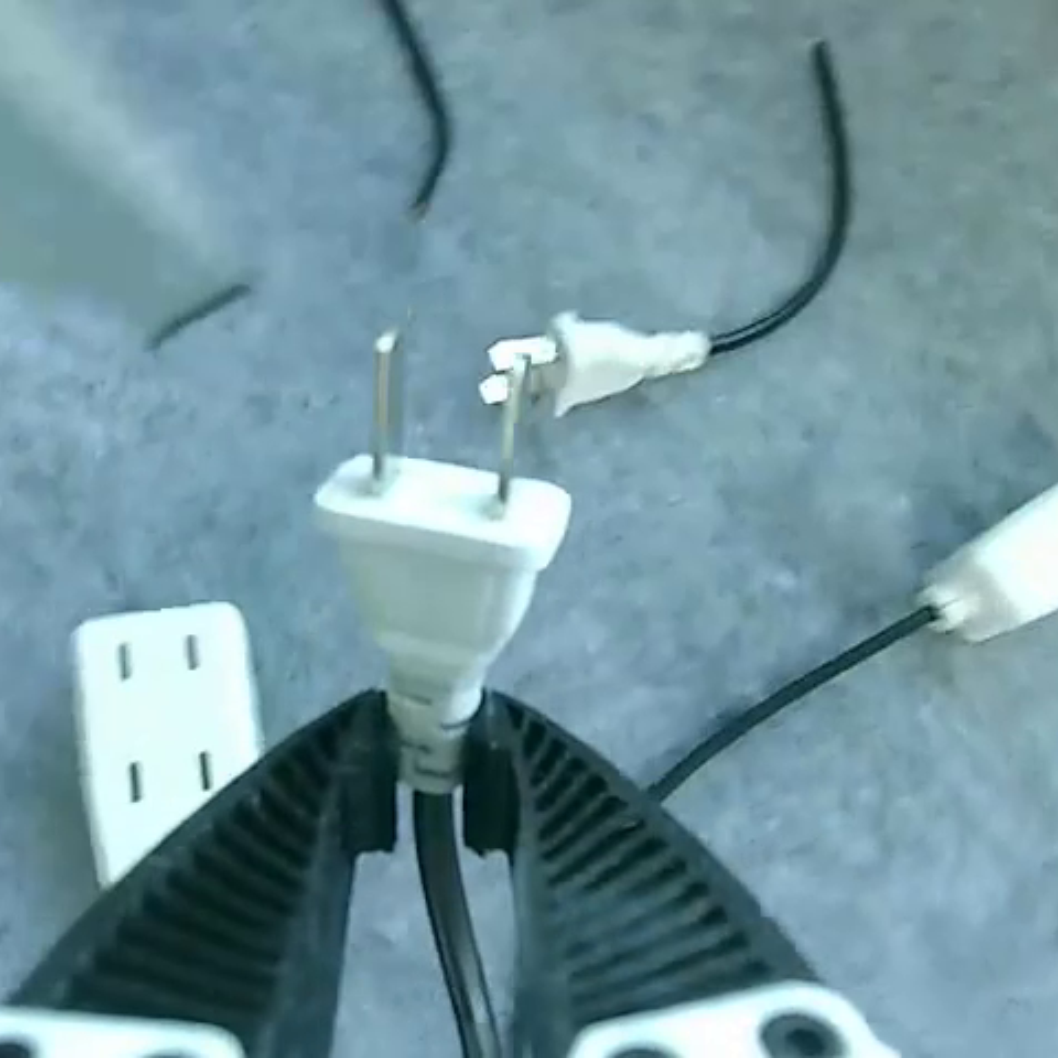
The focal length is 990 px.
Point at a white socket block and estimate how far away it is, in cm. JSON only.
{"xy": [166, 728], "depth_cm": 17.6}
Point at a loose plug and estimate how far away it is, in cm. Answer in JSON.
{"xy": [600, 360], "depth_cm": 21.8}
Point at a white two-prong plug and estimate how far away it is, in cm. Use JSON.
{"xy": [441, 552], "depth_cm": 9.5}
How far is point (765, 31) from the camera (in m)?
0.280
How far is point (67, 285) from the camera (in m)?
0.225
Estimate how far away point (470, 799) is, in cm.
11.7
